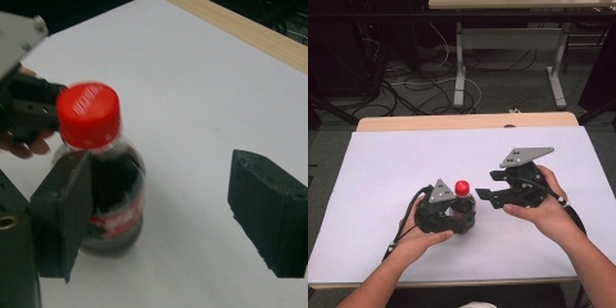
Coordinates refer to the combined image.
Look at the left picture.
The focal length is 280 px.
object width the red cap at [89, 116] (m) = 0.029
